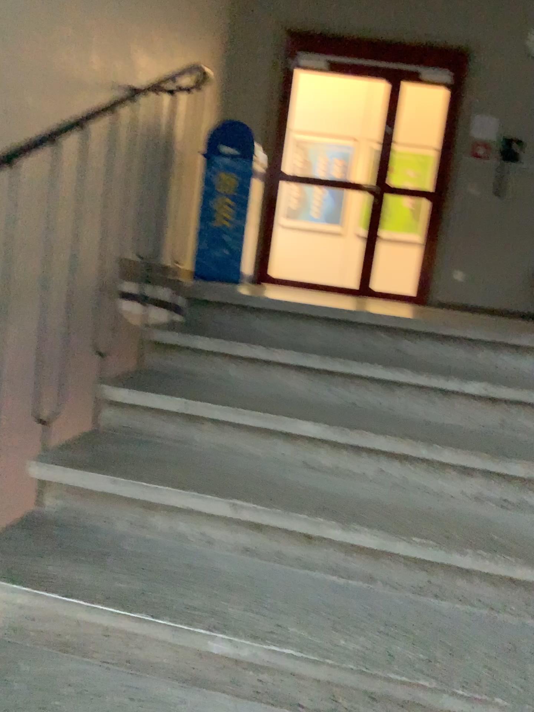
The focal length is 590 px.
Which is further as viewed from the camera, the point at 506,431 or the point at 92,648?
the point at 506,431

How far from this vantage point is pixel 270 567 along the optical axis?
150cm

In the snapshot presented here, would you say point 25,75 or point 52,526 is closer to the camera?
point 52,526

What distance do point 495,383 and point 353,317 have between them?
0.61 meters

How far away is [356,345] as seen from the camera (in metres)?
2.23

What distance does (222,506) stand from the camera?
150 centimetres

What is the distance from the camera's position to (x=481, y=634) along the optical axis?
4.36 feet

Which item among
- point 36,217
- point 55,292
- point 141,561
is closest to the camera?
point 141,561

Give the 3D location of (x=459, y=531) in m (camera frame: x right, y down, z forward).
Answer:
(0.49, 0.47, 1.51)

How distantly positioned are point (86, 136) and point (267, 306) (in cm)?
111

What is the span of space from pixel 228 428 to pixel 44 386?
0.88 meters

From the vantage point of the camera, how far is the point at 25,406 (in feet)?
7.25

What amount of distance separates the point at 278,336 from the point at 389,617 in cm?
119

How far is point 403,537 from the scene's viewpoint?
4.83 feet

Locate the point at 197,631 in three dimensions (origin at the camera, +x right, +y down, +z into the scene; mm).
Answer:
(-144, 594, 1245)

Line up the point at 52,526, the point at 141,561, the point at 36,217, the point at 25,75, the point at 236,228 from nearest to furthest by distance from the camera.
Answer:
the point at 141,561
the point at 52,526
the point at 25,75
the point at 36,217
the point at 236,228

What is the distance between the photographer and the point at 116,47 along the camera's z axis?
8.49ft

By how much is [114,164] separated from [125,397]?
147cm

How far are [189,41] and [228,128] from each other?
68cm

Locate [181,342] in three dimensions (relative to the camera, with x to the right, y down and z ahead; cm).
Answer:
(-31, -2, 217)

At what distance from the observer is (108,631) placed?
130 centimetres

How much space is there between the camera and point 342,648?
1233 millimetres
